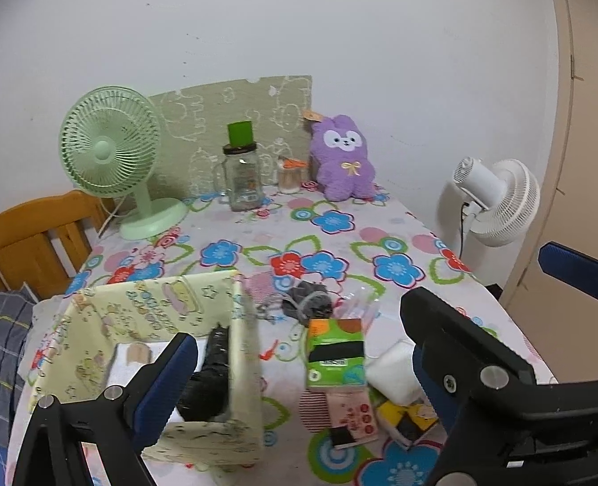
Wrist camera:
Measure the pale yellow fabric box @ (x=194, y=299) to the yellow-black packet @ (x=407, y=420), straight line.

Best guess: 0.228 m.

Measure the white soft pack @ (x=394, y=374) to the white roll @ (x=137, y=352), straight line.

Best guess: 0.267 m.

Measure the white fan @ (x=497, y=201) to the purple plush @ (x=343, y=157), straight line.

Best guess: 0.479 m.

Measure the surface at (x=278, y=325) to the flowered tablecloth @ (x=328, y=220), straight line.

Best guess: 0.267 m.

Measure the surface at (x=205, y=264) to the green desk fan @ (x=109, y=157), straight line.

Best guess: 0.260 m.

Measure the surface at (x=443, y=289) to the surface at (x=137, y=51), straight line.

Best guess: 0.800 m.

